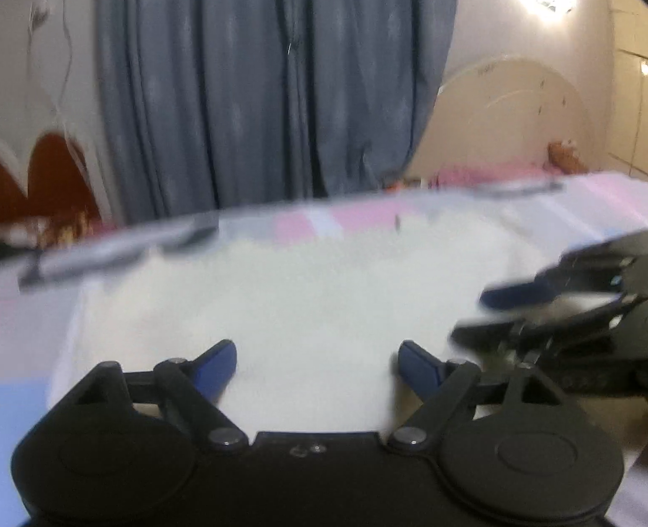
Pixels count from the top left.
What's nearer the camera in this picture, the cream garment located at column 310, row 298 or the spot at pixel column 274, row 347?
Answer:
the spot at pixel column 274, row 347
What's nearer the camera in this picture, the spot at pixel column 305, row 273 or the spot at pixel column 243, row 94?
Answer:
the spot at pixel column 305, row 273
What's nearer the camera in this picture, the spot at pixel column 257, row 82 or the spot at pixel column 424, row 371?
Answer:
the spot at pixel column 424, row 371
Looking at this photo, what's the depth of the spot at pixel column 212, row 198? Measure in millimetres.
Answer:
~1103mm
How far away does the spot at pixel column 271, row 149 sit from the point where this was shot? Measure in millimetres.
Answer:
~1131mm
